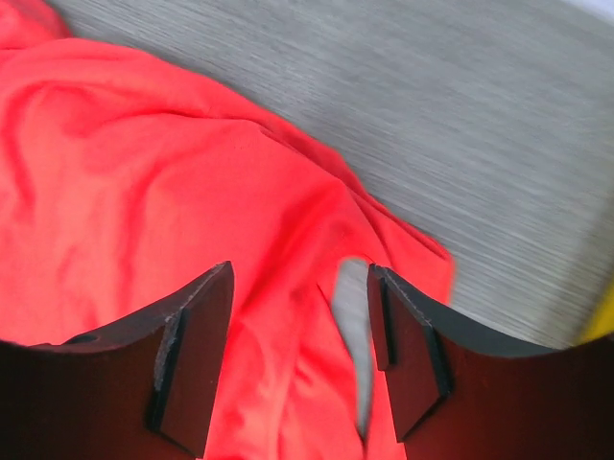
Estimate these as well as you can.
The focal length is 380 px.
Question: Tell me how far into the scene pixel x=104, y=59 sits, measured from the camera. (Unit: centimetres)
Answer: Pixel x=104, y=59 sits about 22.6 cm away.

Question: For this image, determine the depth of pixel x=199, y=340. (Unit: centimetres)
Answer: Close to 10.4 cm.

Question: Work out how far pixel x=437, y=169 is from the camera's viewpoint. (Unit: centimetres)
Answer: Estimated at 23.8 cm.

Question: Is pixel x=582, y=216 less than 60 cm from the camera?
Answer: Yes

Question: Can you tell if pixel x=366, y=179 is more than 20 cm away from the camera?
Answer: Yes

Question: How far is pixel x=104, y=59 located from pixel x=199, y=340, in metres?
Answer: They're about 0.204 m apart.

